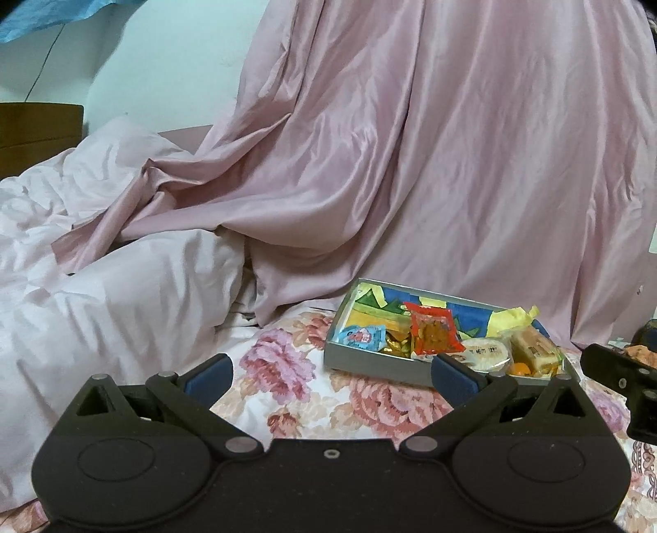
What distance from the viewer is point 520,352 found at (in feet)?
1.170

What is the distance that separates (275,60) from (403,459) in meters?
0.593

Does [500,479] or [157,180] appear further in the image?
[157,180]

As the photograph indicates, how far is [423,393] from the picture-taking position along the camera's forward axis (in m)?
0.353

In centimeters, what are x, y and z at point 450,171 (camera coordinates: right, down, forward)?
(25.7, -24.1, 59.9)

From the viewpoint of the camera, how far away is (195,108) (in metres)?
0.721

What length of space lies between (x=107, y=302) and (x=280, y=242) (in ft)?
0.886

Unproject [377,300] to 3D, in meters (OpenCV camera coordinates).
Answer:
(0.083, 0.033, 0.555)

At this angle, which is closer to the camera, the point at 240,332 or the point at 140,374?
the point at 140,374

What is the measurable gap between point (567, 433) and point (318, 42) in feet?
2.094

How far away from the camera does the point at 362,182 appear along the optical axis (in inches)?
20.00

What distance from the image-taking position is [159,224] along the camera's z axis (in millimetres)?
362

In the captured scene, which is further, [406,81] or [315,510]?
[406,81]

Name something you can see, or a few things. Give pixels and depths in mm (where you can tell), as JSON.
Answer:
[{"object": "red snack packet", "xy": [434, 331], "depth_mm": 395}, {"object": "small orange", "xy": [520, 368], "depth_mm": 322}, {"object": "wooden headboard", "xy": [37, 131]}, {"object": "small blue packet", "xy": [361, 336], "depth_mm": 390}, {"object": "pink sheet", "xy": [431, 164]}, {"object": "shallow grey box", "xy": [370, 363], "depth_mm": 339}]

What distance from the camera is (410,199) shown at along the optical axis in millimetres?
630

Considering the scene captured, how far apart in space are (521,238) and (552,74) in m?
0.386

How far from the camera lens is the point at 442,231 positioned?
2.023ft

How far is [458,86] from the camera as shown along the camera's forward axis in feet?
1.758
